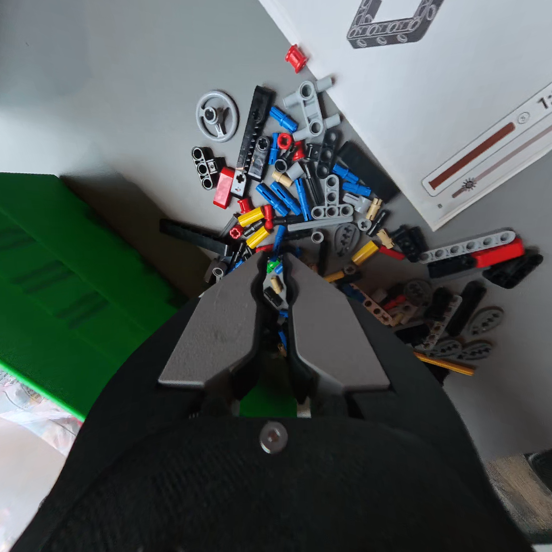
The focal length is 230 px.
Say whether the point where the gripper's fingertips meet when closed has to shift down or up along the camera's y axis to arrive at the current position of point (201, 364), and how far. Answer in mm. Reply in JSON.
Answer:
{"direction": "down", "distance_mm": 41}

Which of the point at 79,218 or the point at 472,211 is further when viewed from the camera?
the point at 79,218

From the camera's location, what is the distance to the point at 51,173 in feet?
0.522

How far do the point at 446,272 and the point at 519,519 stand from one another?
2.312 meters

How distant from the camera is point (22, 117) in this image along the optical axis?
14.5 centimetres

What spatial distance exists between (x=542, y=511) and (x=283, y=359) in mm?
2245

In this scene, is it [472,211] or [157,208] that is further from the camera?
[157,208]

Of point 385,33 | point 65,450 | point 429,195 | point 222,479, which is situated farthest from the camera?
point 65,450

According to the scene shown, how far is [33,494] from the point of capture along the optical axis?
0.138 meters

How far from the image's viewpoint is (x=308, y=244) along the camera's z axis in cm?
15.0

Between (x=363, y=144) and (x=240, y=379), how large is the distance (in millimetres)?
127

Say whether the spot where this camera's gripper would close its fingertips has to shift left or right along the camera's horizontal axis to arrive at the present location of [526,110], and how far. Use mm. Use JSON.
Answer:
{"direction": "right", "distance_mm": 114}

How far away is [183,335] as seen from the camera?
79 millimetres

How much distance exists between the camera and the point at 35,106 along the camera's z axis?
14.1cm

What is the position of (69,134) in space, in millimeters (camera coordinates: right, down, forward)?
(-129, -89, 145)

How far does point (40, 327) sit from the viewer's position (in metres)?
0.100

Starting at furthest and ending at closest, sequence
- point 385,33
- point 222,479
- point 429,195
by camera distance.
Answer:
point 429,195, point 385,33, point 222,479

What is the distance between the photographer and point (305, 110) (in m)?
0.114

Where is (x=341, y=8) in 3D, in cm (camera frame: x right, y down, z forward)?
(2.9, -11.7, 10.1)

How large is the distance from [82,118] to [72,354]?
13.8 cm

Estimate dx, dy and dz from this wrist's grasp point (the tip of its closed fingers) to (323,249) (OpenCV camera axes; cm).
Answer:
(3.0, -0.2, -0.6)

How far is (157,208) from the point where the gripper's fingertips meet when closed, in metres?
0.087

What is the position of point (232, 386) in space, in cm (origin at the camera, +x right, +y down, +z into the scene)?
(-1.3, 3.3, 6.9)

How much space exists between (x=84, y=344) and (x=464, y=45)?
0.711 feet

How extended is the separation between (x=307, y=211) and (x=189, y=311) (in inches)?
3.40

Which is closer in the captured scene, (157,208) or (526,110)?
(526,110)

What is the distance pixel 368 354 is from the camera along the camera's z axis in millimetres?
72
